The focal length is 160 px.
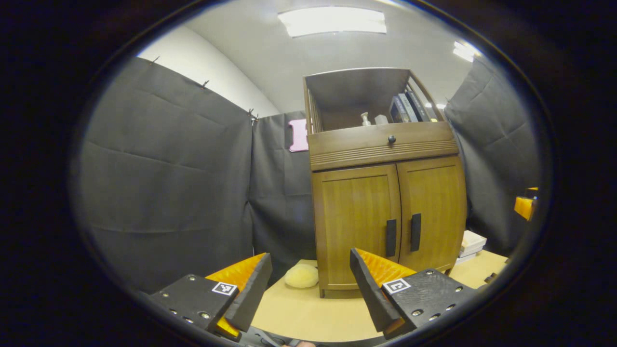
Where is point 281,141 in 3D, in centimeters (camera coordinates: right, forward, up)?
(-20.0, 115.3, 29.8)

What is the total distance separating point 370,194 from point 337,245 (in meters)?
0.208

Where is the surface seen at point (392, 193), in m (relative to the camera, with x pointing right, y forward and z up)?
(0.253, 0.408, -0.061)

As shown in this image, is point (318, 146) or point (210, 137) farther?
point (210, 137)

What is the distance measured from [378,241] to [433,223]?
0.197 m

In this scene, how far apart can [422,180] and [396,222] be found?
0.165m

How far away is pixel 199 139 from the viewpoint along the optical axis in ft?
2.620

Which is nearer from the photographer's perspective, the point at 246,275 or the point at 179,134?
the point at 246,275

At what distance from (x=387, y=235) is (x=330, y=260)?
20.5 cm

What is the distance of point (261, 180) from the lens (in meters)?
1.091

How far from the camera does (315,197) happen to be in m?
0.483

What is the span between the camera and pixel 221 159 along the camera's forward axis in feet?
3.099

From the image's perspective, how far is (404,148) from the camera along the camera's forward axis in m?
0.416

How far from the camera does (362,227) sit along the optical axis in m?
0.419

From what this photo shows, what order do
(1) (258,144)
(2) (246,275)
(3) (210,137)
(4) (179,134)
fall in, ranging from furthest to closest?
(1) (258,144)
(3) (210,137)
(4) (179,134)
(2) (246,275)

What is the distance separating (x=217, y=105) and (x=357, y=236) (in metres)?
1.336

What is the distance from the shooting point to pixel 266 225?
3.370 feet

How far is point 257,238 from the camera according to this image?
3.340ft

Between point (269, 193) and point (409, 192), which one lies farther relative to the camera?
point (269, 193)

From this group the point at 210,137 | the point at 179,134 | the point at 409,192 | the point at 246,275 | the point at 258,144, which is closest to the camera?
the point at 246,275

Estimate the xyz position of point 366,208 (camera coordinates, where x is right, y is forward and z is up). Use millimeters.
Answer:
(175, 425, -110)

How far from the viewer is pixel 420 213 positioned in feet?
1.165

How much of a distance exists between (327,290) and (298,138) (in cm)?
110.7
